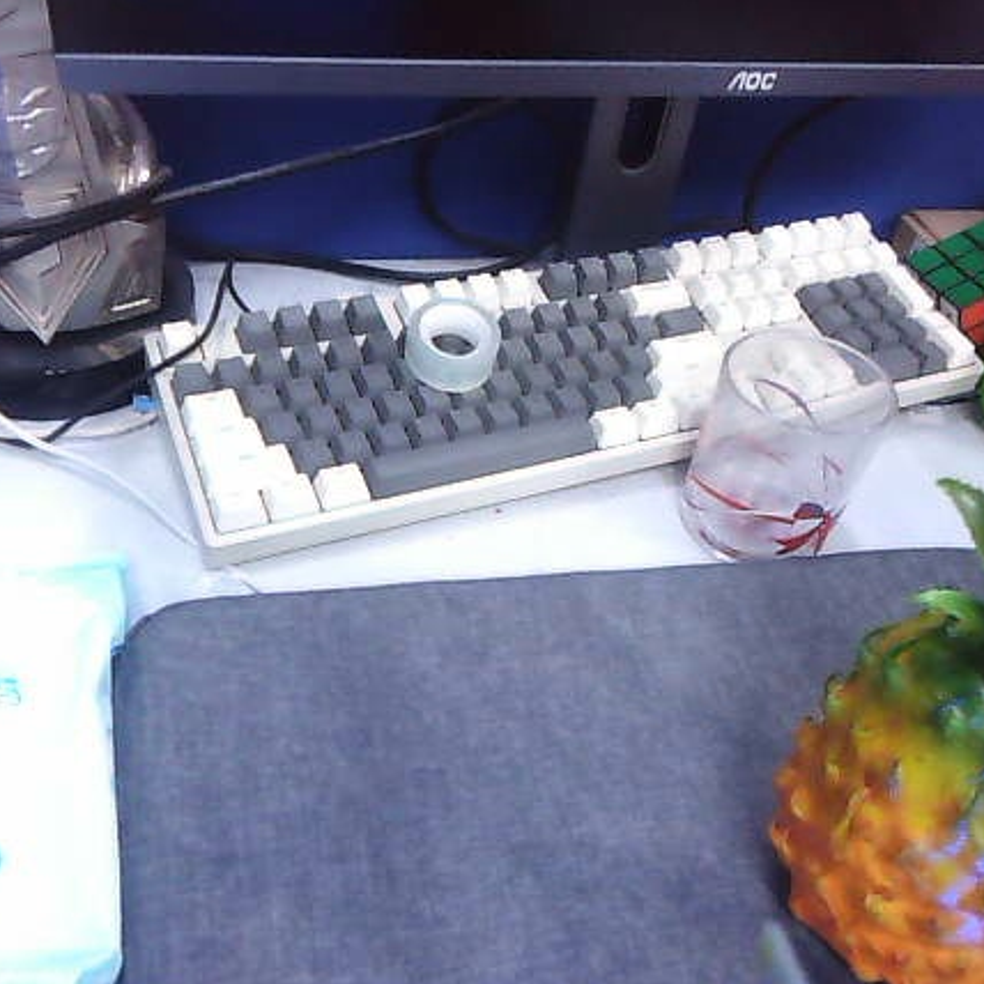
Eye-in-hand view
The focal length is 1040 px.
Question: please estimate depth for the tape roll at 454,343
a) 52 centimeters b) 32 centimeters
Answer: a

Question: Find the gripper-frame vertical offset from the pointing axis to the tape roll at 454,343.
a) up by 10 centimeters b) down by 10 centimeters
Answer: b

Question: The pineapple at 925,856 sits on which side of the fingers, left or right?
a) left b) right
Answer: b

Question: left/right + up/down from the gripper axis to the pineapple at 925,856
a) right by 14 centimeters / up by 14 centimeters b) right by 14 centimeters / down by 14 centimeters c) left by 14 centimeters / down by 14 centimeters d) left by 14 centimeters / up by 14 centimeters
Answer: b

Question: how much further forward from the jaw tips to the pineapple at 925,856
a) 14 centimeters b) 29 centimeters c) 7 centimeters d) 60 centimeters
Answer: a

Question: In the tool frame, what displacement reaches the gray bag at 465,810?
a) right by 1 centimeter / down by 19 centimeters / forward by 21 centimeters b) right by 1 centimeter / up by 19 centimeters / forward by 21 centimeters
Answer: a

